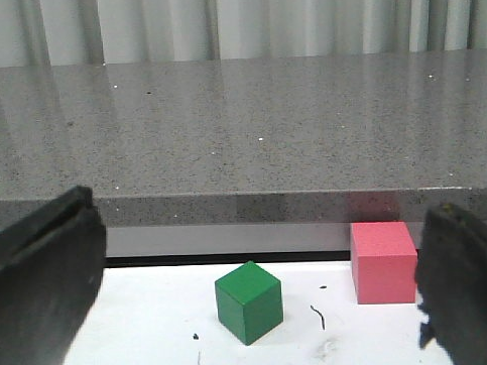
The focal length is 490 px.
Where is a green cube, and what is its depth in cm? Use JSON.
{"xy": [248, 303], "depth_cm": 46.3}
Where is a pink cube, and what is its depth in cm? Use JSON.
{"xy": [383, 261], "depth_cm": 50.0}
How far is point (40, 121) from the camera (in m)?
0.824
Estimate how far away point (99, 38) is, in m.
1.203
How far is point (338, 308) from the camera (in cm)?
51.7
